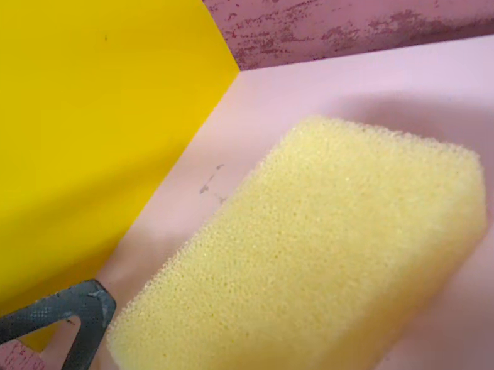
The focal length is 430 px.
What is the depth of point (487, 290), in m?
0.119
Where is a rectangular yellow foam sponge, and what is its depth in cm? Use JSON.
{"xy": [249, 337], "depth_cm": 12.0}
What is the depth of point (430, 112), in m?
0.169
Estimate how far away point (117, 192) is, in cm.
23.0
